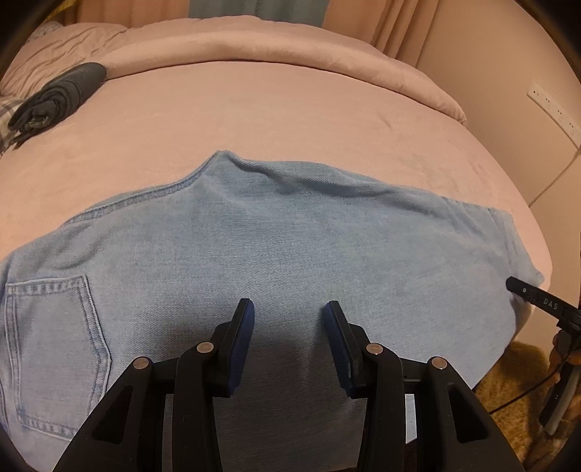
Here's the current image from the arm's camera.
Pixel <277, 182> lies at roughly 0.14 m from the camera.
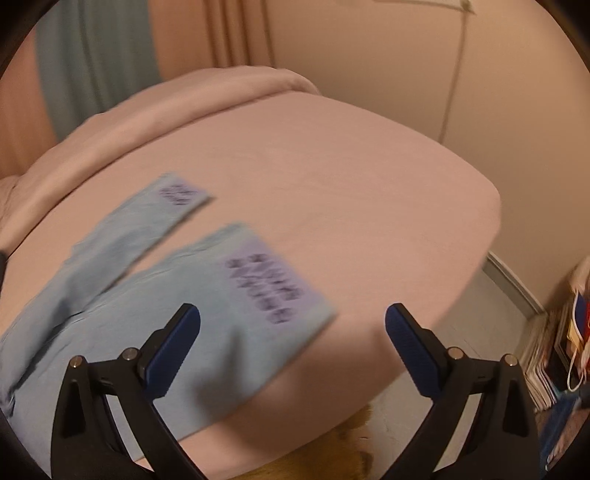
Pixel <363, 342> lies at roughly 0.15 m from the camera.
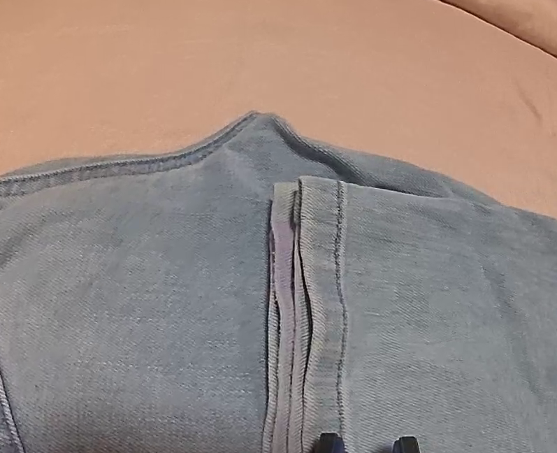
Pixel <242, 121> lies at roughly 0.20 m from the camera.
